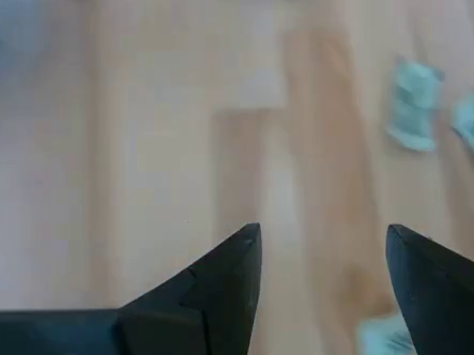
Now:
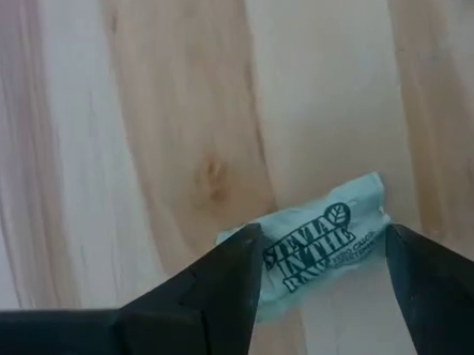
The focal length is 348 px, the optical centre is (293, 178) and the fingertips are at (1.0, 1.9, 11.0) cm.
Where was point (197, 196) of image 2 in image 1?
[346, 293]
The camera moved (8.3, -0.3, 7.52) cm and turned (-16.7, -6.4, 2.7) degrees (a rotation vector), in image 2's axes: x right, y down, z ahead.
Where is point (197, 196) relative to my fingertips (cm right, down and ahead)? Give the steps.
In image 1: (346, 293)
Lens distortion: small
With the camera's turn undone = (346, 293) rotated by (16.7, 6.4, -2.7) degrees = (386, 186)
Shift in x = 386 - 197 = 189 px
Pixels from centre = 386 - 293 = 93 px
Depth = (focal length × move right - pixels from centre × move ahead) / shift = (348 × 8.3 - 93 × 7.52) / 189 = (2888.4 - 699.36) / 189 = 2189.04 / 189 = 11.6 cm
Right of the camera = (x - centre x) × depth / focal length = (197 - 293) × 11.6 / 348 = -3.2 cm
Down from the camera = (y - centre y) × depth / focal length = (196 - 178) × 11.6 / 348 = 0.6 cm
From the fingertips = (right, down, depth) - fingertips = (-3.2, 0.6, 11.6) - (1.0, 1.9, 11.0) = (-4.2, -1.3, 0.6) cm
Between the fingers? maybe
